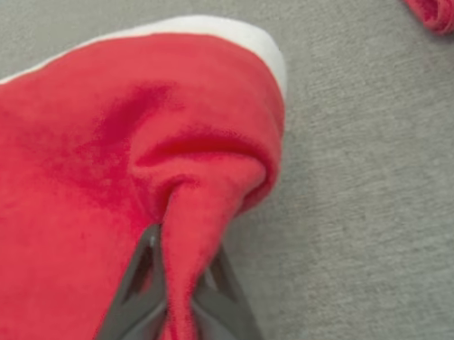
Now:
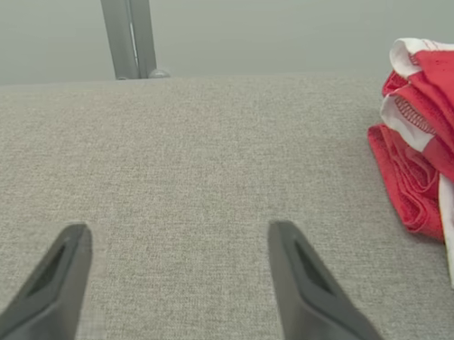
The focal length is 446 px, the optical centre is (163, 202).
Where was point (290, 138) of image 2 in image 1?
out of view
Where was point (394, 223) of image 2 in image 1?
[412, 26]
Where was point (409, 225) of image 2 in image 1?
[432, 25]
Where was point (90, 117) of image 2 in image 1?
[17, 27]
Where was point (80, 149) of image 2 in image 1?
[8, 66]
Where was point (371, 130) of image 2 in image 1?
out of view
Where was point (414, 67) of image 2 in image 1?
out of view
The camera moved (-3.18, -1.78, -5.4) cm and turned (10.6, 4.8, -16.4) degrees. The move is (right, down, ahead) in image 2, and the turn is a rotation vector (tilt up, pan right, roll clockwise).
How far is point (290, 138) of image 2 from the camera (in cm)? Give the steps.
Match in image 1: out of view, so can't triangulate
Depth ≈ 29.6 cm
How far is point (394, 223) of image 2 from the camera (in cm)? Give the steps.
Match in image 1: (412, 26)
Lens distortion: small
Without the rotation = (412, 26) rotated by (-10.6, -4.8, 16.4) degrees = (382, 185)
Parallax in y = 185 - 223 = -38 px
Pixels from centre = 185 - 202 = -17 px
Depth = (focal length · move down - pixels from centre · move ahead) / parallax = (446 · (-1.78) - (-17) · (-5.4)) / (-38) = (-793.88 - 91.8) / (-38) = -885.68 / (-38) = 23.3 cm
